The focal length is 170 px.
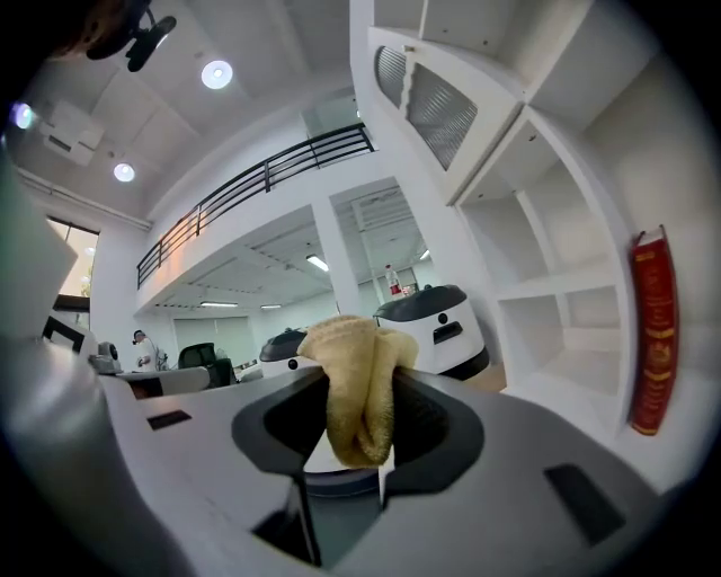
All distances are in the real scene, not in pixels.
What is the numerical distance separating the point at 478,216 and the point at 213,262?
316.0 centimetres

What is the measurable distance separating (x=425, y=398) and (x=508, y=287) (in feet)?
1.36

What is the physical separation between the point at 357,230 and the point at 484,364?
108.00 inches

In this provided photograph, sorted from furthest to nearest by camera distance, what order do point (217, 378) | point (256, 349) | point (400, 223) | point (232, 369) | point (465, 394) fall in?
point (256, 349) → point (400, 223) → point (232, 369) → point (217, 378) → point (465, 394)

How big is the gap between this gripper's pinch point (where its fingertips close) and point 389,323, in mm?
803

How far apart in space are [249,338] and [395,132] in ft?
25.06

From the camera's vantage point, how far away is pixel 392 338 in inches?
4.17

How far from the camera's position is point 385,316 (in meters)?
0.92

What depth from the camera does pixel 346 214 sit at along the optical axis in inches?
96.06

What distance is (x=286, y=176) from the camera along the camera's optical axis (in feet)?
6.99

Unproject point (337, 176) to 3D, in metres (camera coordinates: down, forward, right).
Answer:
(-1.259, 1.759, -0.266)

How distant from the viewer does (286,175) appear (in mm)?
2135

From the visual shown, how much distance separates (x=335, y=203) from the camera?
189.3cm

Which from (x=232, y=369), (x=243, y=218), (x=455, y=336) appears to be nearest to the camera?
(x=455, y=336)

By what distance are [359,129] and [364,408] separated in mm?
3073

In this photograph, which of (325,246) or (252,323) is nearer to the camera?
(325,246)

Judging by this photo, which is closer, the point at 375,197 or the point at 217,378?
the point at 217,378

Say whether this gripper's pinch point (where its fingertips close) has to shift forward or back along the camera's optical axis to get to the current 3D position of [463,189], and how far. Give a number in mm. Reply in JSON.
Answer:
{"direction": "forward", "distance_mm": 217}

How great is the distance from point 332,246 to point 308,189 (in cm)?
80.6

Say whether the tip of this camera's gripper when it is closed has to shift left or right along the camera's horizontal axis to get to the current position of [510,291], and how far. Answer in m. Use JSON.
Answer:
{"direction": "right", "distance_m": 0.331}

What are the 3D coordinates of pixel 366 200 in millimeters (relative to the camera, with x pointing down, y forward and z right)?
(-1231, 2296, 89)

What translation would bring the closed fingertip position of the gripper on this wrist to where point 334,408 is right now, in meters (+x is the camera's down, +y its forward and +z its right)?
(0.020, -0.018, -0.009)

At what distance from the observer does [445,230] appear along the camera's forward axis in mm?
1072

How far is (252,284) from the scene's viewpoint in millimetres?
4106

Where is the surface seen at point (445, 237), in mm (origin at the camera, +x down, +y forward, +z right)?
(-343, 1110, 602)

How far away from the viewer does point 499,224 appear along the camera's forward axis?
13.86 inches

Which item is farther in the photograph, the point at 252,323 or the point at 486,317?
the point at 252,323
